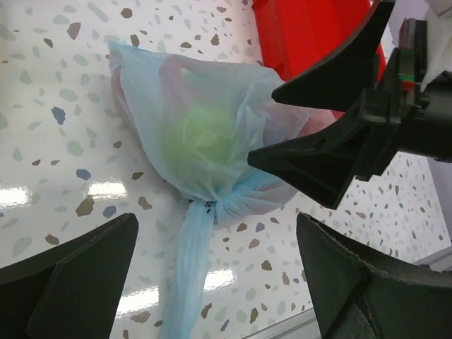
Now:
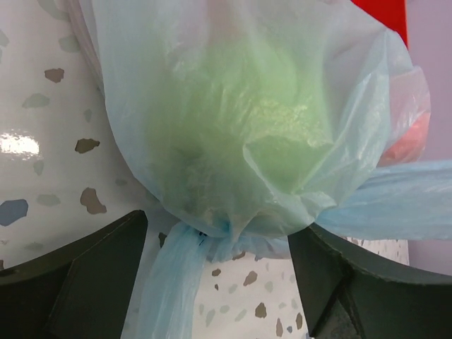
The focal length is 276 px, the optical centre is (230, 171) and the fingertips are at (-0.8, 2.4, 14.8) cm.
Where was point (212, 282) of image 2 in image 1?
[223, 245]
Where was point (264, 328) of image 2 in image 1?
[271, 278]
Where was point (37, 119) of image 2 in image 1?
[113, 167]
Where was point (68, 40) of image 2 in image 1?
[120, 126]
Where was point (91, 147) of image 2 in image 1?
[139, 176]
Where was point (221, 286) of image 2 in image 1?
[231, 248]
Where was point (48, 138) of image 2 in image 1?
[119, 175]
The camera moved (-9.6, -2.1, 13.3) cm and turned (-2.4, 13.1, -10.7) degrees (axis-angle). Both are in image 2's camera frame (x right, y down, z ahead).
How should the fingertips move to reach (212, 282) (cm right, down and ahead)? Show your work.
In image 1: (223, 245)
Lens distortion: small
With the camera's turn undone = (223, 245) rotated by (2.4, -13.1, 10.7) degrees = (146, 227)
Shift in x = 146 - 212 = -66 px
Pixels from centre = 146 - 230 = -84 px
Depth = (focal length × move right - pixels from centre × move ahead) / shift = (276 × (-9.6) - (-84) × 13.3) / (-66) = (-2649.6 - (-1117.2)) / (-66) = -1532.4 / (-66) = 23.2 cm
Right of the camera = (x - centre x) × depth / focal length = (212 - 230) × 23.2 / 276 = -1.5 cm
Down from the camera = (y - centre y) × depth / focal length = (282 - 171) × 23.2 / 276 = 9.3 cm
Offset = (right, down, depth) - fingertips = (-1.5, 9.3, 23.2) - (-0.8, 2.4, 14.8) = (-0.7, 6.9, 8.4) cm
Would closing now pinch that exact spot? no
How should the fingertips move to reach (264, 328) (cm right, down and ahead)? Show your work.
In image 1: (271, 278)
Lens distortion: small
With the camera's turn undone = (271, 278) rotated by (2.4, -13.1, 10.7) degrees = (189, 265)
Shift in x = 189 - 264 = -75 px
Pixels from centre = 189 - 230 = -41 px
Depth = (focal length × move right - pixels from centre × move ahead) / shift = (276 × (-9.6) - (-41) × 13.3) / (-75) = (-2649.6 - (-545.3)) / (-75) = -2104.3 / (-75) = 28.1 cm
Right of the camera ≈ 3.5 cm
Down from the camera ≈ 16.2 cm
Offset = (right, down, depth) - fingertips = (3.5, 16.2, 28.1) - (-0.8, 2.4, 14.8) = (4.3, 13.8, 13.3) cm
Would closing now pinch that exact spot? no
